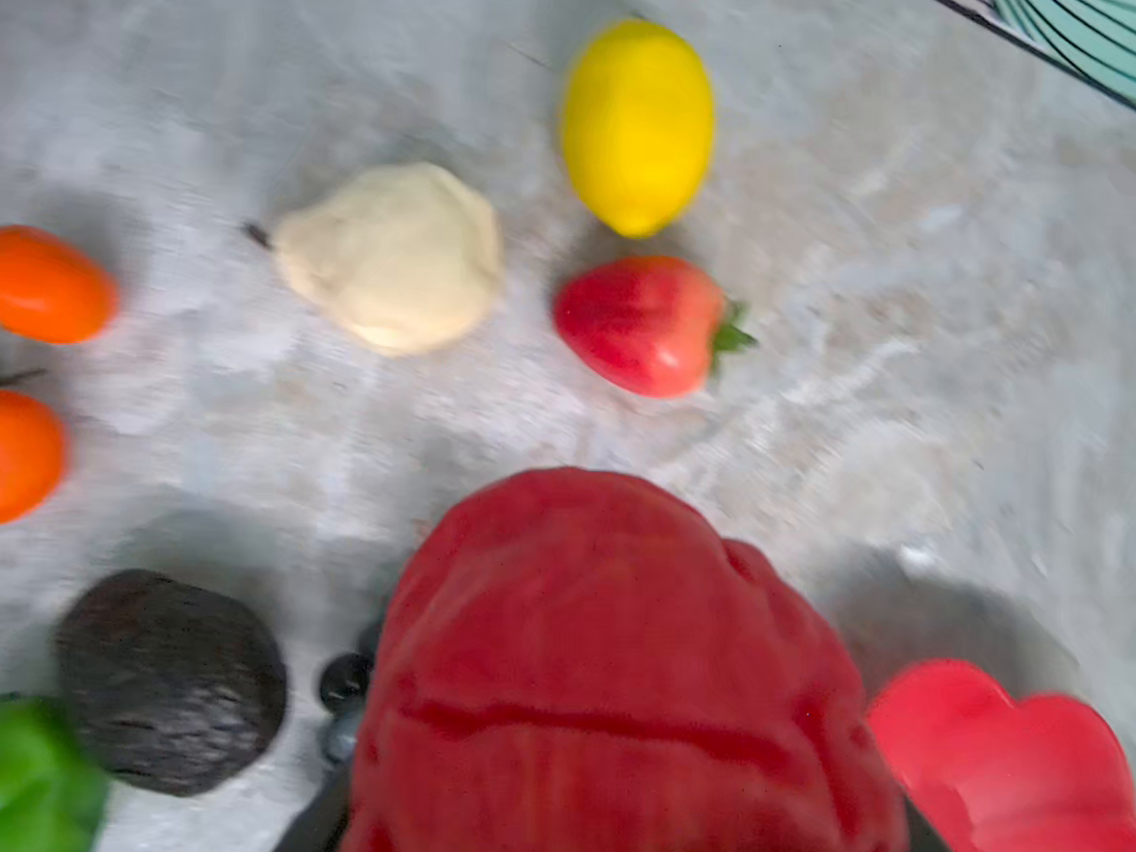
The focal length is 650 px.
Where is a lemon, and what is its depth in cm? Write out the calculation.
Position in the image: (636, 100)
Edges: (561, 110), (712, 147)
Size in the image = √((712 - 561)² + (147 - 110)²) = 155 px
Actual size ≈ 6.8 cm
Distance = focal length · actual size / size in the image = 650 · 6.8 / 155 = 28.5 cm
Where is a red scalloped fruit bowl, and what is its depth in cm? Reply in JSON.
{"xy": [1015, 779], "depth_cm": 31.6}
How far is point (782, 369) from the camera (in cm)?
33.1
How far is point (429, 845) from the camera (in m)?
0.060
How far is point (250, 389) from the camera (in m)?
0.265
